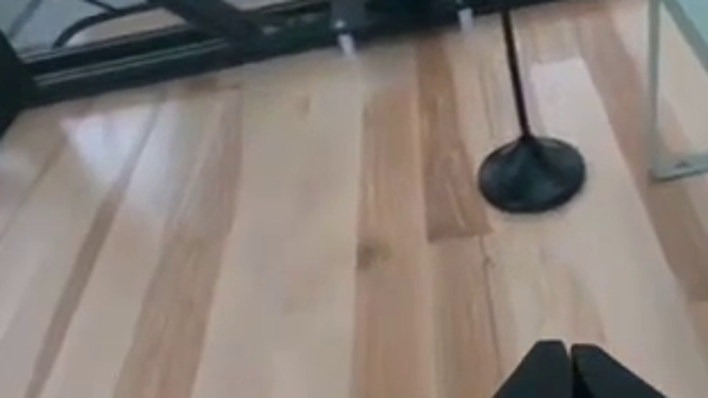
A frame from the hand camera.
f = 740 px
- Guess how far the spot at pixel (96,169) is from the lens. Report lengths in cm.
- Roughly 61.6 cm
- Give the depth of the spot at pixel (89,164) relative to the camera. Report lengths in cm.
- Roughly 62.5 cm
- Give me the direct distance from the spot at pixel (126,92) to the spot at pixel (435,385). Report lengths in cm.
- Roughly 46.0 cm
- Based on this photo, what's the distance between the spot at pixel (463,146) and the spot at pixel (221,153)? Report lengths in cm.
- Roughly 18.8 cm
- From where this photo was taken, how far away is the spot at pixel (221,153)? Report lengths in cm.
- Roughly 58.6 cm
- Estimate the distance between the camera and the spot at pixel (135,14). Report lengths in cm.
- Roughly 82.2 cm
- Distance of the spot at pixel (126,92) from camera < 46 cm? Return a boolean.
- False
